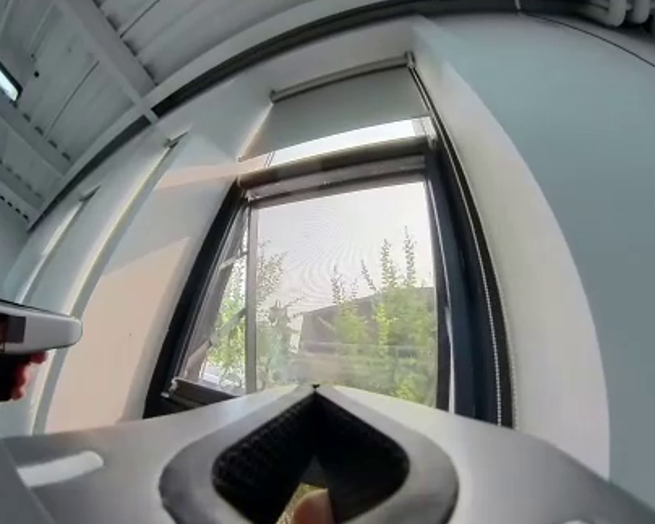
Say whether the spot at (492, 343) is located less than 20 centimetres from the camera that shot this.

no

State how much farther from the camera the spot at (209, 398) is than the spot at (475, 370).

13.6 centimetres

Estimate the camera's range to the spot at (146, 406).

48.3 centimetres

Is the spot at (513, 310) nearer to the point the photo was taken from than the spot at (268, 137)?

yes

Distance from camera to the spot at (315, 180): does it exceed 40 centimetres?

yes

